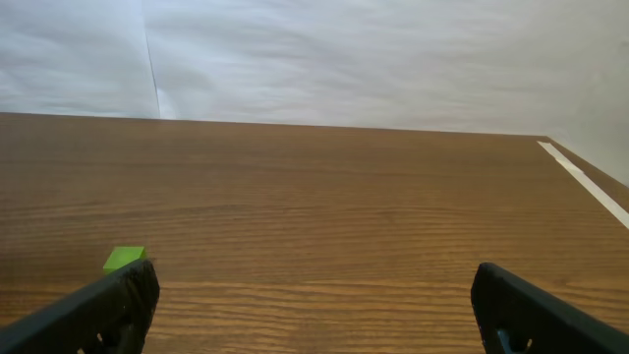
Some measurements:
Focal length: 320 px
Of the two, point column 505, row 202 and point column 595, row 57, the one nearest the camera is point column 505, row 202.
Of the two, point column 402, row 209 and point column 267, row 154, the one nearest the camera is point column 402, row 209.
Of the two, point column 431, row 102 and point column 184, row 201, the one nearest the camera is point column 184, row 201.
